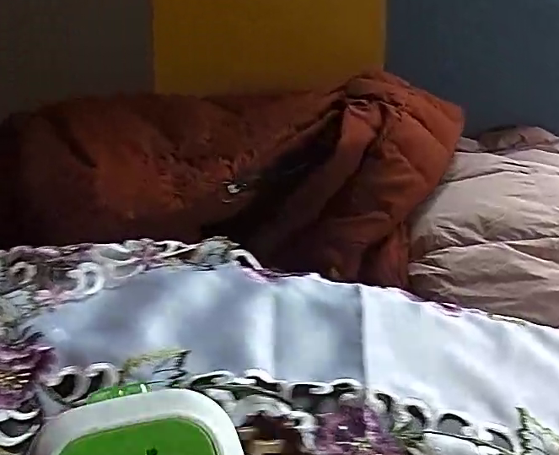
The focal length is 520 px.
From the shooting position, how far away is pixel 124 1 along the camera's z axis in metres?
0.828

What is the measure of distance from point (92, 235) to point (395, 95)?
42.4cm

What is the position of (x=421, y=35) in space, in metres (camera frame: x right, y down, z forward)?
(0.247, -0.331, 0.807)

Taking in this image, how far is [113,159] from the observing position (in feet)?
2.120

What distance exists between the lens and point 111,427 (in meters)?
0.096

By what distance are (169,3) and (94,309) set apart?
65.2 cm

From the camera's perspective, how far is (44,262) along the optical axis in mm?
376

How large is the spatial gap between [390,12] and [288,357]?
26.65 inches

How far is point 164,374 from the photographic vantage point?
30.3cm

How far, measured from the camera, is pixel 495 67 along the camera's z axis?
81.2 cm

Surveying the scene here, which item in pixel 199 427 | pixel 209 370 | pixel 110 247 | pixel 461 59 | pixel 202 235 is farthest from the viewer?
pixel 461 59

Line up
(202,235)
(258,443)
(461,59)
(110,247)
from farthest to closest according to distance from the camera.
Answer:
(461,59) > (202,235) > (110,247) > (258,443)

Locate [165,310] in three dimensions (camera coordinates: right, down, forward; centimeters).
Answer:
(-8.0, 5.8, 35.6)

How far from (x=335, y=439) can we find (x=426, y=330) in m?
0.131

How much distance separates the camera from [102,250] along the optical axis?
0.399m

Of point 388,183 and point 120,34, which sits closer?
point 388,183

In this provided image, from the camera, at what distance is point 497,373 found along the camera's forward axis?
1.139ft

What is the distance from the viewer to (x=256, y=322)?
357 millimetres

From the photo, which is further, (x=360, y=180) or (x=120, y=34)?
(x=120, y=34)

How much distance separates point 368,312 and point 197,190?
287mm

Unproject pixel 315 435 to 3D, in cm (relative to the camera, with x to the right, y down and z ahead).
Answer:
(2.4, 11.6, 28.0)

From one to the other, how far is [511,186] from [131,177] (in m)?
0.468

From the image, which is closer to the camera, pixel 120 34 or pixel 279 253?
pixel 279 253
